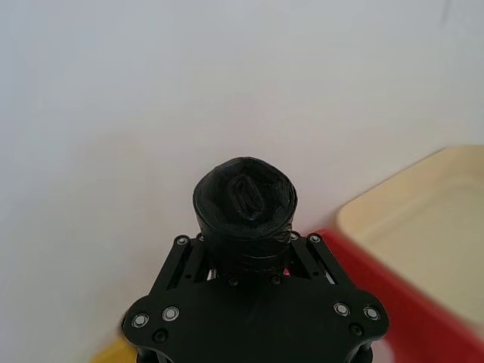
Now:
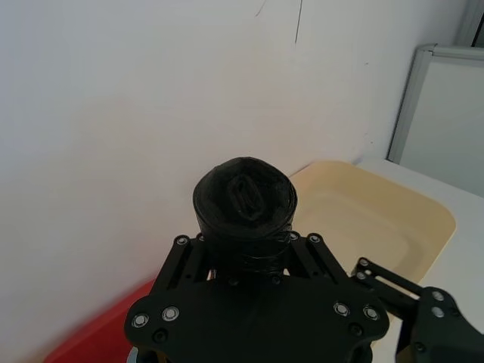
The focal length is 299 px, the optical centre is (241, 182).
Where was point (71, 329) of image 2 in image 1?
hidden
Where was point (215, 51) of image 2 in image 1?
[397, 10]
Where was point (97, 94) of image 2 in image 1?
[309, 48]
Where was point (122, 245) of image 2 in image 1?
[301, 184]
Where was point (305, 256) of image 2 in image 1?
on the gripper
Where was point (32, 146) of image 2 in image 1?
[264, 87]
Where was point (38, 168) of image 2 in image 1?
[264, 105]
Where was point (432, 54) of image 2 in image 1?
out of view
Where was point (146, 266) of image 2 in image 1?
[313, 209]
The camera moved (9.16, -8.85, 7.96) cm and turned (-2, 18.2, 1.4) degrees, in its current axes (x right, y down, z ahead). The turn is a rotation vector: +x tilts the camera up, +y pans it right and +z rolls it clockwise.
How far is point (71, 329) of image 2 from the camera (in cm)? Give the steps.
Same point in image 1: hidden, so can't triangulate
Estimated depth ≈ 35.5 cm
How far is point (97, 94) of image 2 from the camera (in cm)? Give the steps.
Same point in image 1: (309, 48)
Lens distortion: small
Without the rotation = (309, 48) rotated by (2, -18.2, -1.4) degrees = (210, 37)
Disparity in x = 210 - 97 = 113 px
Pixels from centre = 210 - 241 = -31 px
Depth = (focal length × move right - pixels from centre × move ahead) / disparity = (299 × 9.16 - (-31) × 7.96) / 113 = (2738.84 - (-246.76)) / 113 = 2985.6 / 113 = 26.4 cm
